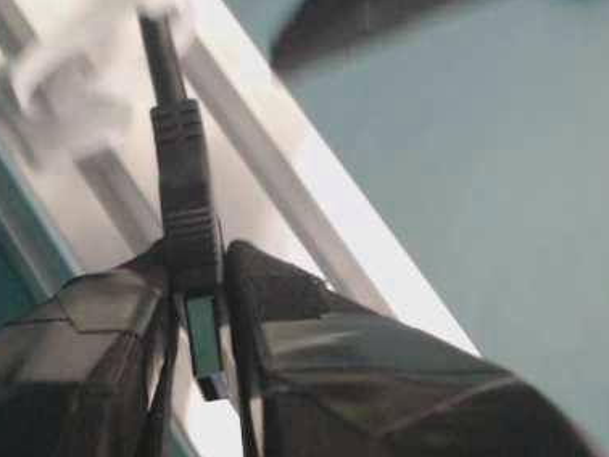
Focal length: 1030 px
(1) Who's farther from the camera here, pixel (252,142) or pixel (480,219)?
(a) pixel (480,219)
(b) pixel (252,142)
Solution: a
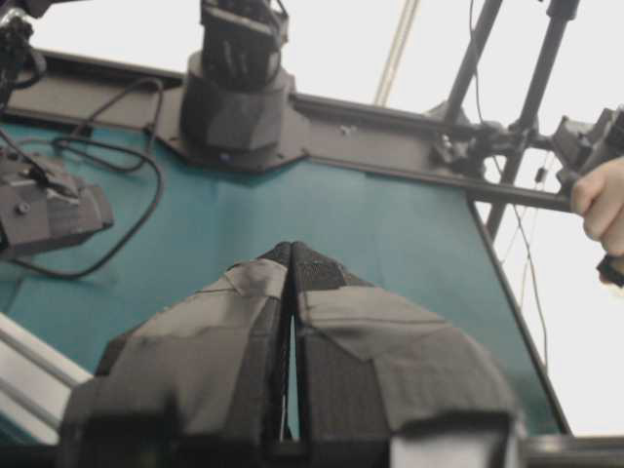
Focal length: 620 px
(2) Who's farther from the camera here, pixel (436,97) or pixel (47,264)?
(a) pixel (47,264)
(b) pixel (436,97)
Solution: b
